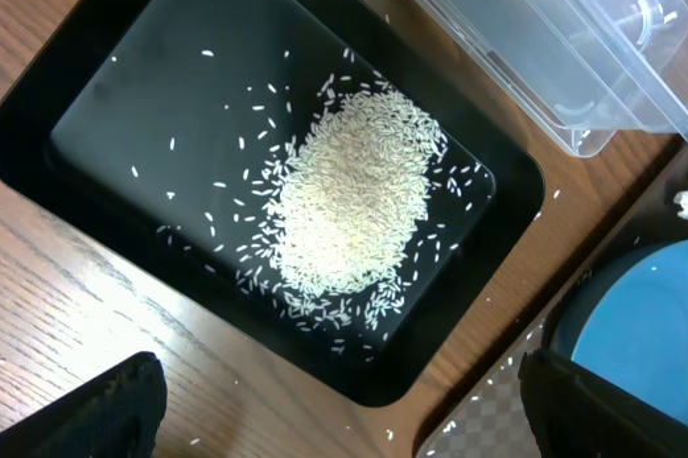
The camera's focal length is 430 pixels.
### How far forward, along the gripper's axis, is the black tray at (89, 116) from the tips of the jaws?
around 17.5 cm

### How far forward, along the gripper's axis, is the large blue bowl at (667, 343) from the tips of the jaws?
around 20.0 cm

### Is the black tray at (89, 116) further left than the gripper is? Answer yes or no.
yes

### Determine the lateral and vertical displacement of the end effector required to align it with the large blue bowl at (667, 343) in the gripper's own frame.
right: 27.0 cm; down: 17.2 cm

